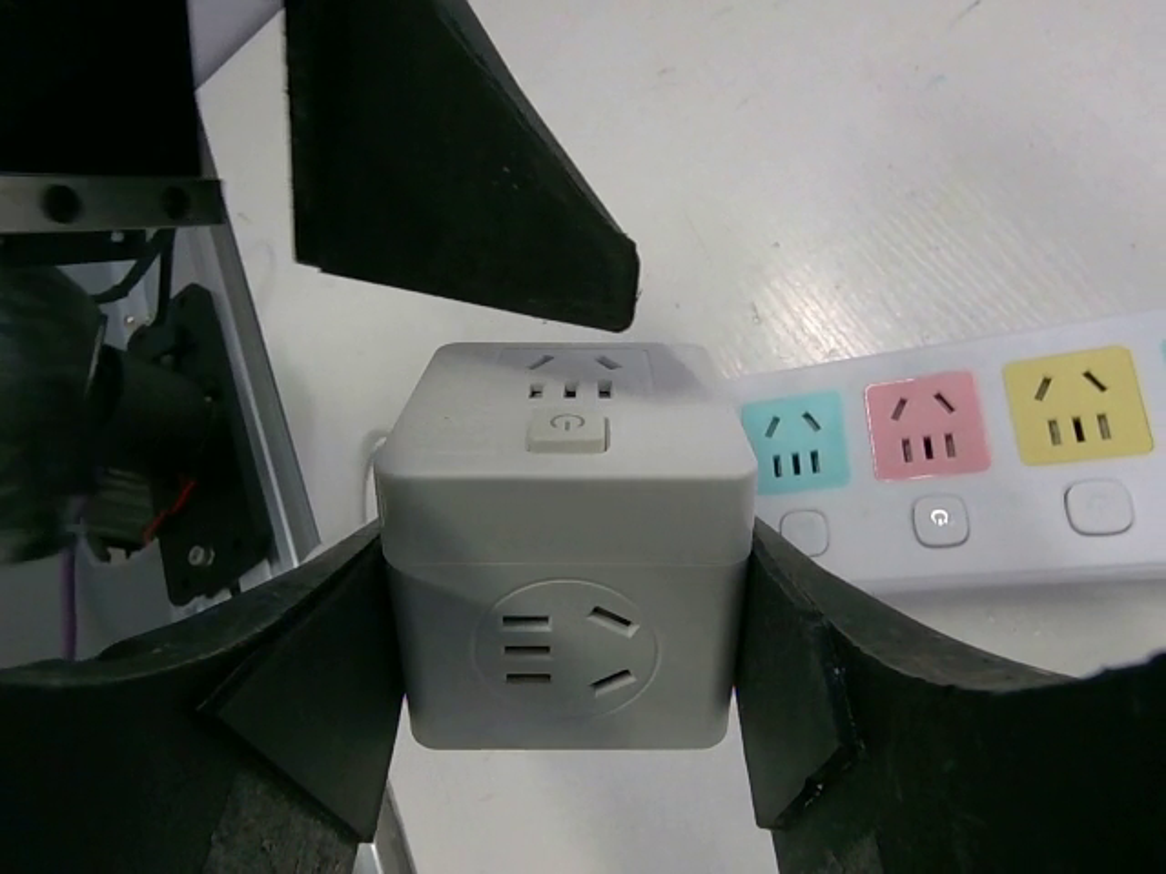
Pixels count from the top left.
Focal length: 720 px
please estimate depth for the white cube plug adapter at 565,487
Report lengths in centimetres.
Close to 10.5 cm.
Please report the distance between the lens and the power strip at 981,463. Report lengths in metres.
0.220 m from the camera.
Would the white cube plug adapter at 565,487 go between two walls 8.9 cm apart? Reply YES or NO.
YES
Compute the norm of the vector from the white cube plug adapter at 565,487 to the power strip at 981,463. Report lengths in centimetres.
~16.9 cm
